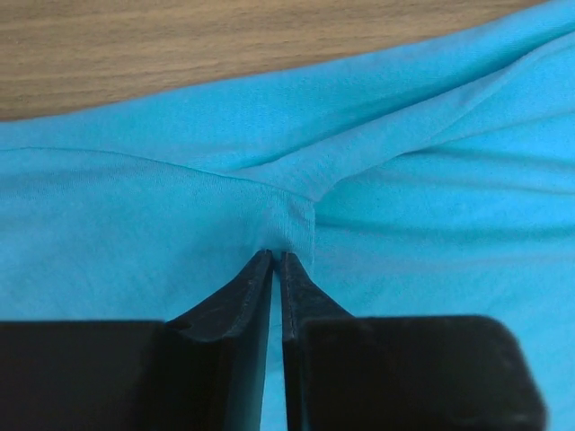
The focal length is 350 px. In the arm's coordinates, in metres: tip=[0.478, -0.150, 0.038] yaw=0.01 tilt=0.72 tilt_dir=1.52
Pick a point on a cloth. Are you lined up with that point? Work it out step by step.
Cloth: pixel (410, 166)
Spot straight below the gripper: (275, 251)
Gap right in the image ≈ 0.060 m
Gap up in the image ≈ 0.037 m
Image right, in the arm's axes = (cos(yaw), sin(yaw)) = (cos(0.01), sin(0.01)) = (1.000, 0.010)
Image up, in the arm's axes = (-sin(yaw), cos(yaw)) = (-0.010, 1.000)
Move = gap right · image right + gap up · image up = 0.060 · (1.000, 0.010) + 0.037 · (-0.010, 1.000) = (0.060, 0.038) m
New position = tip + move = (0.478, -0.150) + (0.060, 0.038) = (0.538, -0.112) m
Distance to move = √(0.060² + 0.038²) = 0.071 m
Lined up (within 0.02 m)? 0.071 ≥ 0.02, so no
